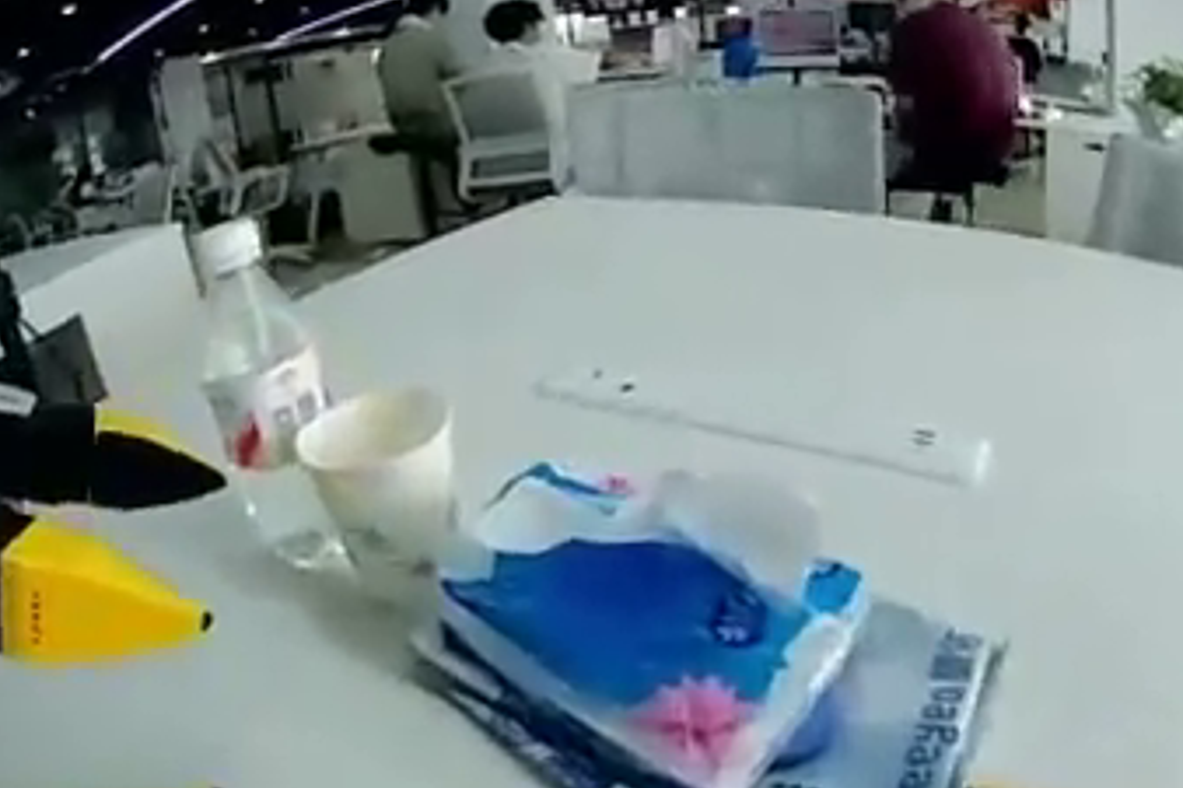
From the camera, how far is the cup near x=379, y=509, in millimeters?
About 311 millimeters.
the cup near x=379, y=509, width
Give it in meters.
About 0.057 meters.
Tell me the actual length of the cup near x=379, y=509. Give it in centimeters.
About 9.8 centimeters.
